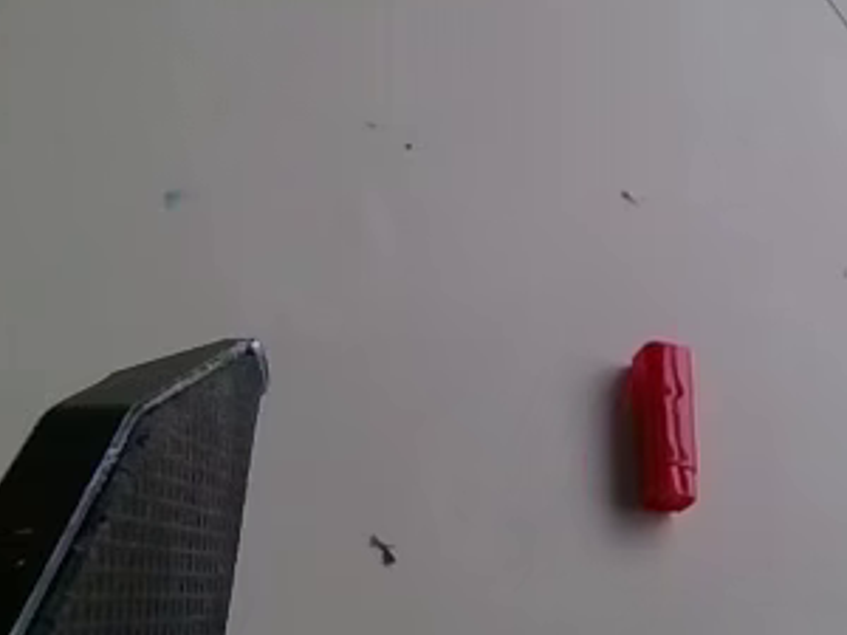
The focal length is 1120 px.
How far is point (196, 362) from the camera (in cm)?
9.2
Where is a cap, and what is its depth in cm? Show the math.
Position in the image: (659, 430)
Edge pixels: (655, 342), (668, 513)
Size in pixels = √((668 − 655)² + (513 − 342)²) = 171 px
True size ≈ 3.4 cm
Depth = focal length × true size ÷ size in pixels = 1120 × 3.4 ÷ 171 = 22.3 cm
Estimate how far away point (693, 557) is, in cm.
20.6
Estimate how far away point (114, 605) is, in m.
0.068
